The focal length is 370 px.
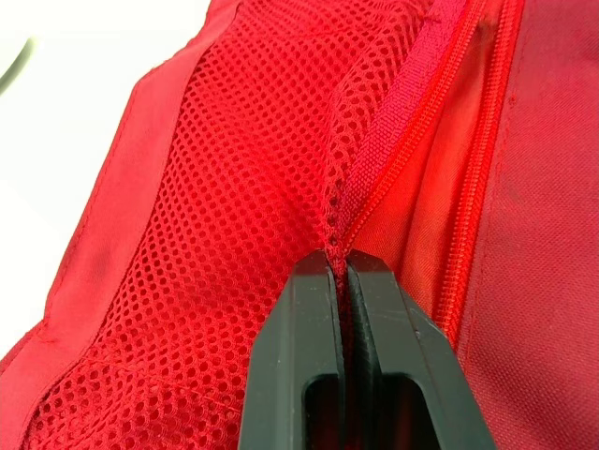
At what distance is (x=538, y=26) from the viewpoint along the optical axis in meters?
0.118

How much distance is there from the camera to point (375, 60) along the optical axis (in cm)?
10.5

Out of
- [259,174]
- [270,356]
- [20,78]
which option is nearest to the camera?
[270,356]

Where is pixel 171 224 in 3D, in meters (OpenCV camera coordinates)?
(-0.044, -0.001, 0.124)

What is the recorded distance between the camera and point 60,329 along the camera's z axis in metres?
0.135

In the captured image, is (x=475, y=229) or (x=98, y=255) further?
(x=98, y=255)

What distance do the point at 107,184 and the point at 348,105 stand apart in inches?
4.91

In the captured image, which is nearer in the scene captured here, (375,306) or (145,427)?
(375,306)

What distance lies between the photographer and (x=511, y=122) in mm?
109

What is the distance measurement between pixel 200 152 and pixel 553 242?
0.112 m

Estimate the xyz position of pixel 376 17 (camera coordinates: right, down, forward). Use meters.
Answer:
(0.025, -0.069, 0.121)

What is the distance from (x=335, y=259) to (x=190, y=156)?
0.242 feet

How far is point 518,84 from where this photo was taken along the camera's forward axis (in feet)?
0.372

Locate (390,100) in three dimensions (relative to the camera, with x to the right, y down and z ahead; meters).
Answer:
(0.025, -0.035, 0.102)

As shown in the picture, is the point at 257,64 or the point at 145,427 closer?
the point at 145,427

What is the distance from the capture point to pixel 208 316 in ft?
0.346

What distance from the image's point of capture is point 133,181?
0.153 m

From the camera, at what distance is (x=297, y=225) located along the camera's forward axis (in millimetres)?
107

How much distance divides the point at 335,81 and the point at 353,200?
48mm

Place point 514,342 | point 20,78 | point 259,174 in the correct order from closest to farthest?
1. point 514,342
2. point 259,174
3. point 20,78

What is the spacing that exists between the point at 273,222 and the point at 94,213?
10.1cm

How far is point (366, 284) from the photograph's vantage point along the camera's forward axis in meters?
0.073

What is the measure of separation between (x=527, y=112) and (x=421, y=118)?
0.035 metres
